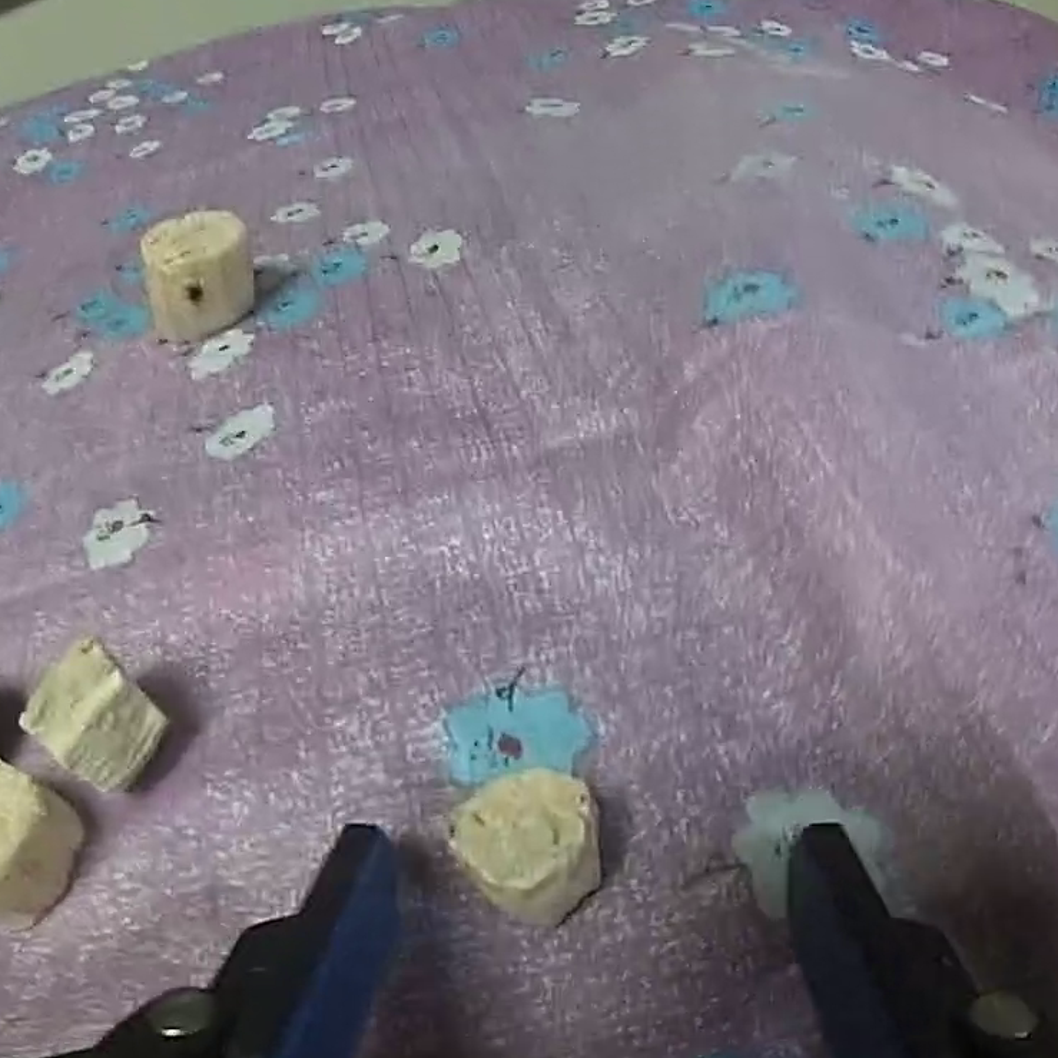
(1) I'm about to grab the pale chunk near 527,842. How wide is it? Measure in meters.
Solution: Just about 0.020 m.
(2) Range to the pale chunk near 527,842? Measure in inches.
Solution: Looks like 4.4 in.
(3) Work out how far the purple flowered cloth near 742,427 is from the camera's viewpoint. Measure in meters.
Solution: That's 0.165 m.
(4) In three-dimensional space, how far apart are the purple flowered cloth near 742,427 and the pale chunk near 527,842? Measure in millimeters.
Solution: Estimated: 93 mm.
